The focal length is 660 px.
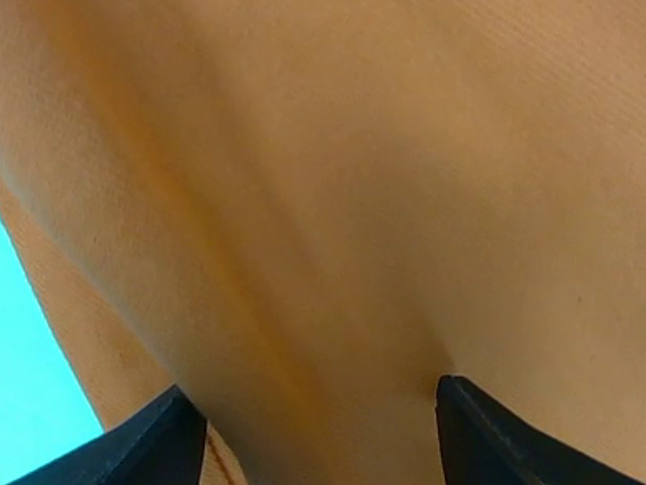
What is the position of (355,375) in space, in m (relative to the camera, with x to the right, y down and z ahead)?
(0.007, 0.030, 0.147)

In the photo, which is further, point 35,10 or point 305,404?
point 305,404

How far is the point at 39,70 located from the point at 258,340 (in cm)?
6.6

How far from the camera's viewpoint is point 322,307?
0.142m

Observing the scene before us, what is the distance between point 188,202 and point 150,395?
1.89 inches

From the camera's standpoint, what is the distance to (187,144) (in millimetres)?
130

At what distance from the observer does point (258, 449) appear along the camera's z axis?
0.142m

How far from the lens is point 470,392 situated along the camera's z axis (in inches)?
4.99

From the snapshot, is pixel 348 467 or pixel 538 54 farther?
pixel 348 467

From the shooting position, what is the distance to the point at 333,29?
0.124 metres

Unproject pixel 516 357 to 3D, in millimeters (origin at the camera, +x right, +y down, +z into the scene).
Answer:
(44, 26, 146)

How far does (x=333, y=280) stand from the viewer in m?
0.140

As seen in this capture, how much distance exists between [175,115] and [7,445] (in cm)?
9.6

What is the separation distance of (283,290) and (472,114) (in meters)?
0.052

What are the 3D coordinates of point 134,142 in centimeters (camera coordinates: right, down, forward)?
(-3.6, -1.9, 12.6)

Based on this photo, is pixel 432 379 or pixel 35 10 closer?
pixel 35 10

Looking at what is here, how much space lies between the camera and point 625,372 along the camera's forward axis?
0.147 meters

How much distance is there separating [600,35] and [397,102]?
1.54 inches

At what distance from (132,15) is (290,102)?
0.033 meters

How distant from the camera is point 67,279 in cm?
14.1

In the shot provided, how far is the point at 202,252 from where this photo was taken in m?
0.132
